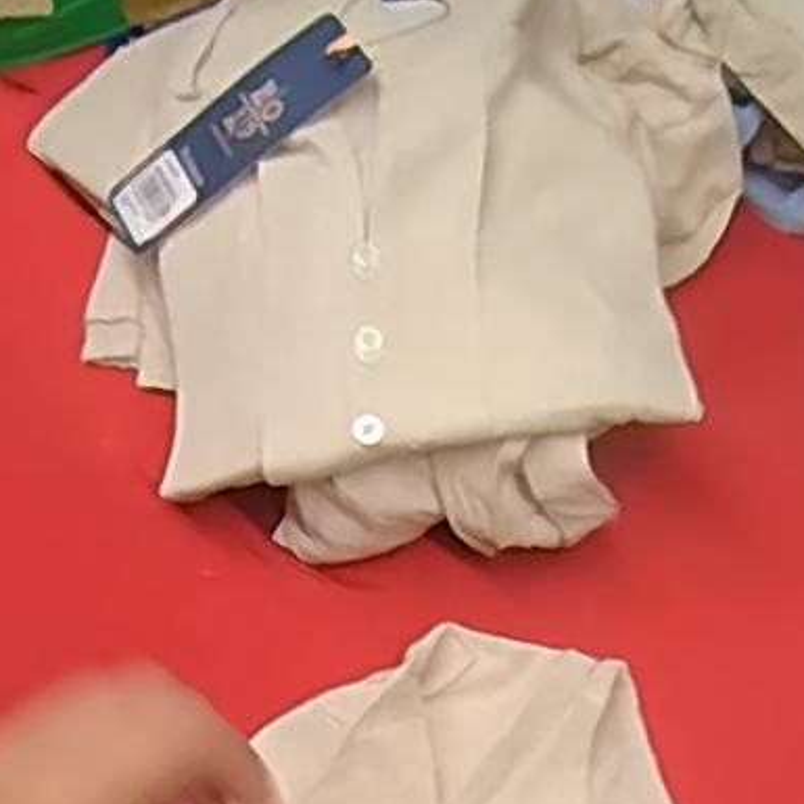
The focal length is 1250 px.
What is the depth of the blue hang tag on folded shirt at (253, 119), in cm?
51.9
